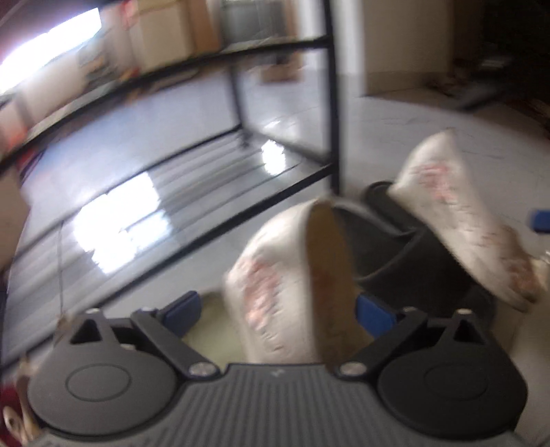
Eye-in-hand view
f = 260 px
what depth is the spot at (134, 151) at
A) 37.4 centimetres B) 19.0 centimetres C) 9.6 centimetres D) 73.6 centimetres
D
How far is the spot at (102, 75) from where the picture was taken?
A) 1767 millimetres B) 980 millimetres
A
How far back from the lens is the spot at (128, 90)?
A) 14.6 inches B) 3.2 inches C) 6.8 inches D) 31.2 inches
C
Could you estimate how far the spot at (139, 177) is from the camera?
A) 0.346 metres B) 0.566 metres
B
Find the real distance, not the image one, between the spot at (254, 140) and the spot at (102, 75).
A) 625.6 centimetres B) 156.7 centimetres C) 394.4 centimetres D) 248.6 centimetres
D
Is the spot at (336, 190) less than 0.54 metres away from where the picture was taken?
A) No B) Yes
B
